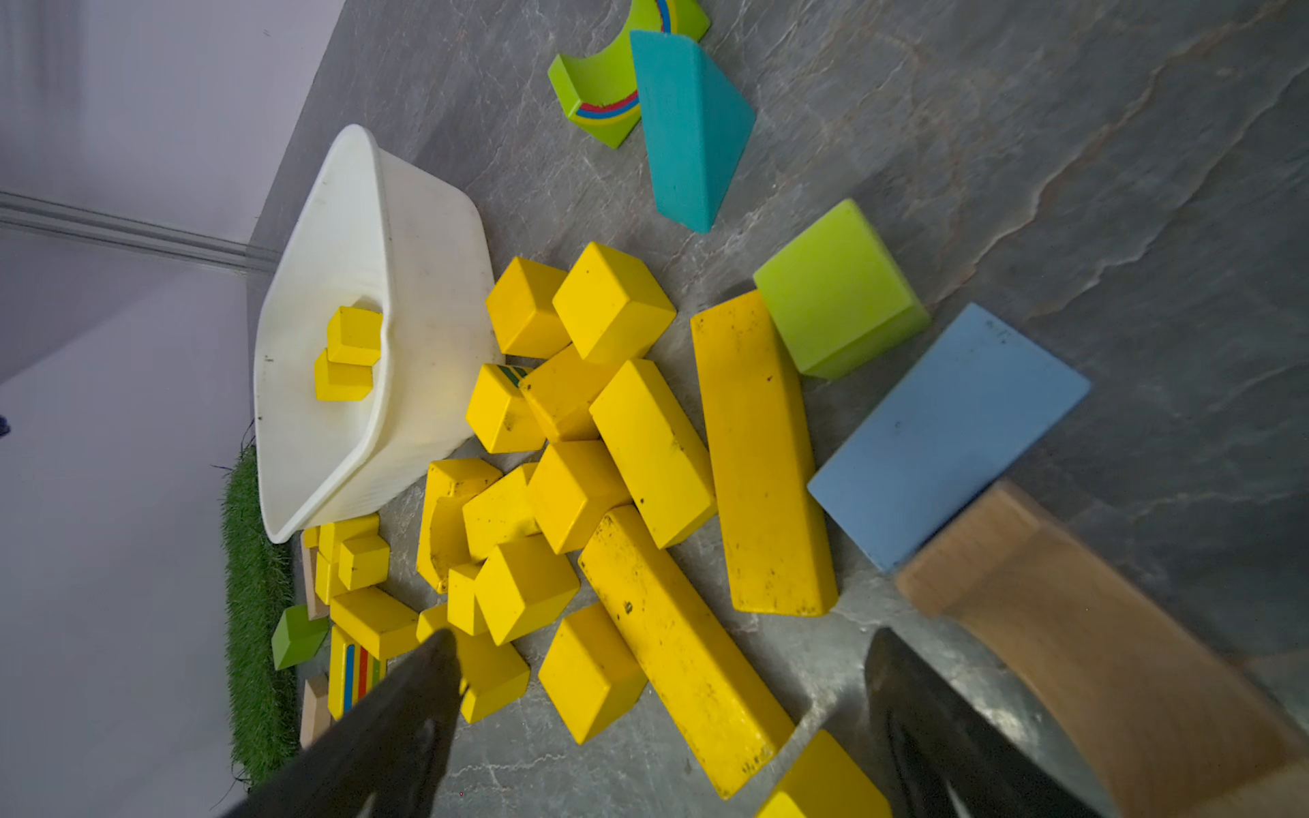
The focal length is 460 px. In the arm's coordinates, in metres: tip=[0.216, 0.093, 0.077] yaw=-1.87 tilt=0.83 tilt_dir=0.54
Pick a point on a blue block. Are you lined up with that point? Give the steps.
Blue block: at (988, 390)
Spot straight below the gripper: (772, 591)
Offset right in the picture ~ 0.053 m
Offset up in the picture ~ 0.054 m
Picture right, in the arm's axes = (cos(yaw), sin(yaw)) = (cos(-1.87), sin(-1.87)) = (-0.295, -0.956)
Picture up, in the arm's axes = (-sin(yaw), cos(yaw)) = (0.956, -0.295)
Move = offset right * picture right + offset up * picture up = 0.053 * (-0.295, -0.956) + 0.054 * (0.956, -0.295) = (0.036, -0.067) m
New position = tip + move = (0.216, 0.093) + (0.036, -0.067) = (0.252, 0.026) m
Length of the move = sqrt(0.036**2 + (-0.067)**2) = 0.076 m
Lined up (within 0.02 m)? 0.076 >= 0.02, so no
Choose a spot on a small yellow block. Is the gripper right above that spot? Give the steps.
Small yellow block: at (661, 455)
Spot straight below the gripper: (772, 591)
Offset right in the picture ~ -0.042 m
Offset up in the picture ~ 0.035 m
Picture right, in the arm's axes = (cos(yaw), sin(yaw)) = (cos(-1.87), sin(-1.87)) = (-0.295, -0.956)
Picture up, in the arm's axes = (-sin(yaw), cos(yaw)) = (0.956, -0.295)
Move = offset right * picture right + offset up * picture up = -0.042 * (-0.295, -0.956) + 0.035 * (0.956, -0.295) = (0.046, 0.030) m
New position = tip + move = (0.216, 0.093) + (0.046, 0.030) = (0.262, 0.123) m
Length of the move = sqrt(0.046**2 + 0.030**2) = 0.055 m
Lined up (within 0.02 m)? 0.055 >= 0.02, so no
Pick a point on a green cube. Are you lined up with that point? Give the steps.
Green cube: at (834, 288)
Spot straight below the gripper: (772, 591)
Offset right in the picture ~ 0.023 m
Offset up in the picture ~ 0.077 m
Picture right, in the arm's axes = (cos(yaw), sin(yaw)) = (cos(-1.87), sin(-1.87)) = (-0.295, -0.956)
Picture up, in the arm's axes = (-sin(yaw), cos(yaw)) = (0.956, -0.295)
Move = offset right * picture right + offset up * picture up = 0.023 * (-0.295, -0.956) + 0.077 * (0.956, -0.295) = (0.067, -0.045) m
New position = tip + move = (0.216, 0.093) + (0.067, -0.045) = (0.283, 0.048) m
Length of the move = sqrt(0.067**2 + (-0.045)**2) = 0.081 m
Lined up (within 0.02 m)? 0.081 >= 0.02, so no
